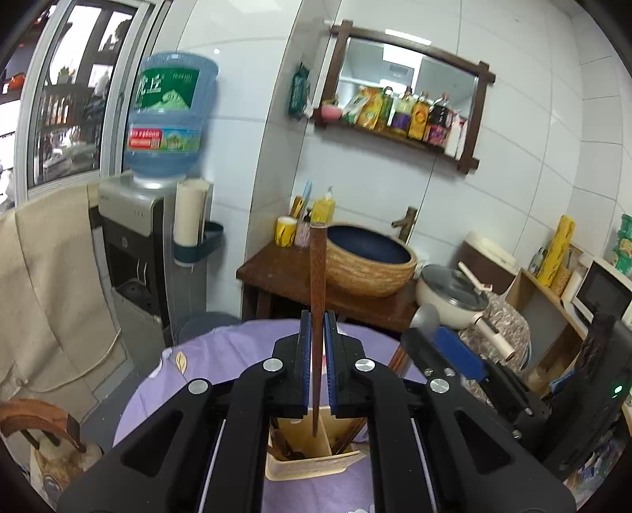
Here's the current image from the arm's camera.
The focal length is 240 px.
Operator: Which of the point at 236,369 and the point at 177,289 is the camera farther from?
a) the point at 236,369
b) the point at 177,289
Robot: b) the point at 177,289
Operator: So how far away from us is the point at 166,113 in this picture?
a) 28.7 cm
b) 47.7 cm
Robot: b) 47.7 cm
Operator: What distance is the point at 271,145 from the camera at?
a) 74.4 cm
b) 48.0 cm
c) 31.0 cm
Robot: a) 74.4 cm
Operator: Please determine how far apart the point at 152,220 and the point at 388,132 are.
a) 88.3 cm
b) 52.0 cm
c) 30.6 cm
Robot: a) 88.3 cm
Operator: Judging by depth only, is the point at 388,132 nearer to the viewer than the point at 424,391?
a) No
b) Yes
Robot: a) No
